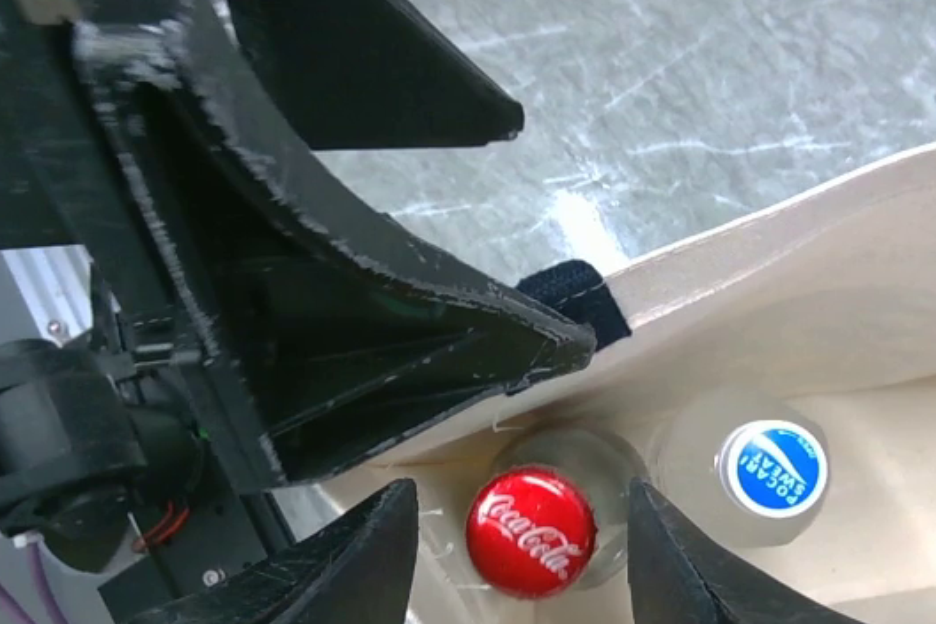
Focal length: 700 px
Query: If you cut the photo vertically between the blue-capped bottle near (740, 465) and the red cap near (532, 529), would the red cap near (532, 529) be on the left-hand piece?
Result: Yes
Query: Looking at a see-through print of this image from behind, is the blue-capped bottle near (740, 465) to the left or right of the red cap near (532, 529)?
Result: Left
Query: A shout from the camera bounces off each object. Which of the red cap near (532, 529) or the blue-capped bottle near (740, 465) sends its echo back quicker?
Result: The red cap
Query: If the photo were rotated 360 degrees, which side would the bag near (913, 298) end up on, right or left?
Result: Right
